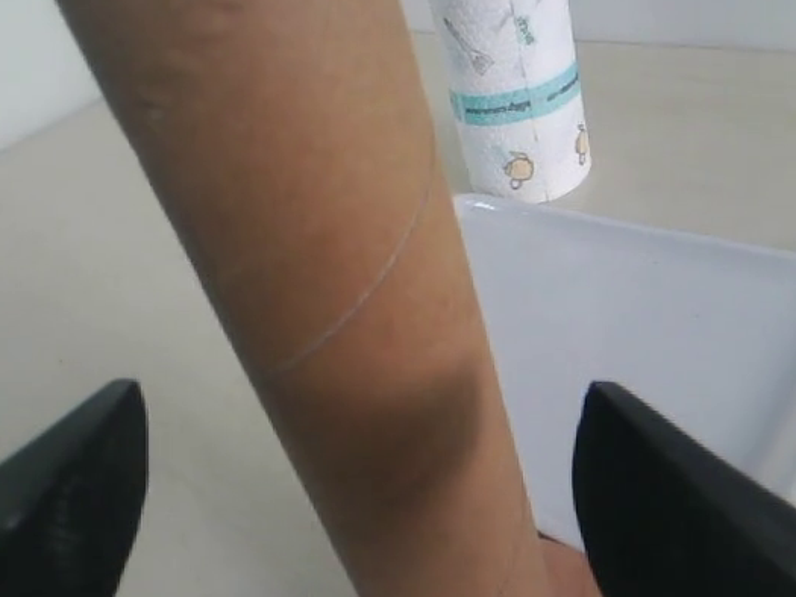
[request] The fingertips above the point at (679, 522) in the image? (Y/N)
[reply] Y
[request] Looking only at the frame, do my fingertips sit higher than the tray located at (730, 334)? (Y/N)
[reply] N
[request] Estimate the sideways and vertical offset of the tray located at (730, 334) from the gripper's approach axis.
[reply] right 17.1 cm, down 9.4 cm
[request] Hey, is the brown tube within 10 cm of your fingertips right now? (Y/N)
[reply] Y
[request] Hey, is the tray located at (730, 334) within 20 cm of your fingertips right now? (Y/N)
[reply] N
